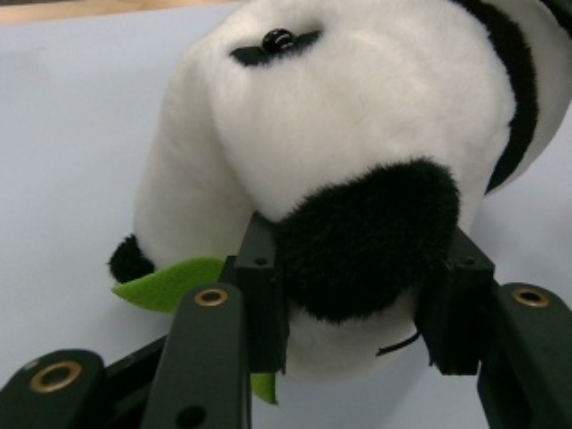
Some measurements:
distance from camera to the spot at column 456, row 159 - 83 millimeters.
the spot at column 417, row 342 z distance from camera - 186 millimeters.
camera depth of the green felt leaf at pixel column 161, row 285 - 132 millimeters.
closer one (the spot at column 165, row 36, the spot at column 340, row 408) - The spot at column 340, row 408.
